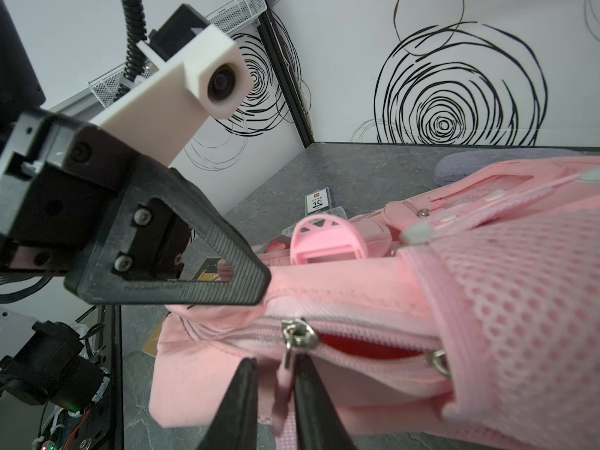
**Estimate depth: the metal slider at (298, 332).
1. 91 mm 2. 44 mm 3. 189 mm 4. 391 mm**
1. 91 mm

**What's the spatial distance between pixel (313, 141) and the metal slider at (298, 332)?
1. 854 mm 2. 427 mm**
1. 854 mm

**Which one is less deep in the scene, pixel (85, 151) or pixel (248, 156)?
1. pixel (248, 156) 2. pixel (85, 151)**
2. pixel (85, 151)

**What's the camera's distance to pixel (295, 157)?
1. 309 mm 2. 501 mm 3. 810 mm 4. 191 mm**
3. 810 mm

**How far is pixel (223, 241) from where the picture was taken?
1. 60 mm 2. 109 mm**
2. 109 mm

**depth from camera for pixel (313, 141)
1. 1798 mm 2. 7403 mm 3. 886 mm 4. 3648 mm**
3. 886 mm

**How far from the camera would you say pixel (318, 393) is?
1. 110 mm 2. 72 mm**
2. 72 mm

